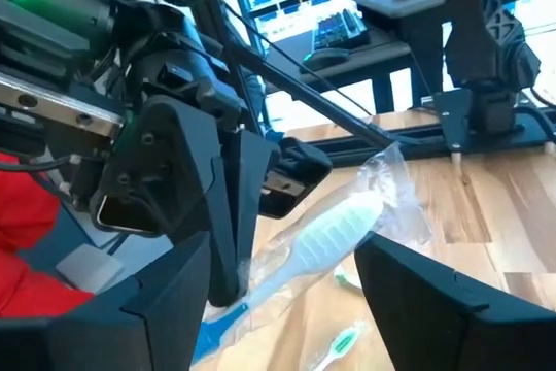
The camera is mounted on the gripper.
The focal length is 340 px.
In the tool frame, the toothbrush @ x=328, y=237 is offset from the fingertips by 0.5 inches to the right, 0.2 inches up and 0.2 inches back.
